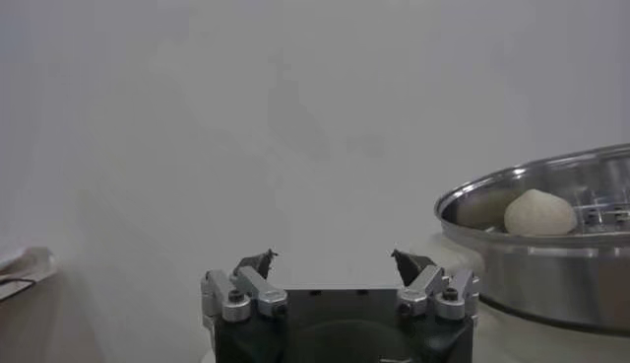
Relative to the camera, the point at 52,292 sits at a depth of 0.658 meters.
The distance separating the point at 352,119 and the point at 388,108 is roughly 0.074 meters.
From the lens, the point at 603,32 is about 0.644 meters away.
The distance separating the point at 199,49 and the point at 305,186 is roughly 0.331 meters.
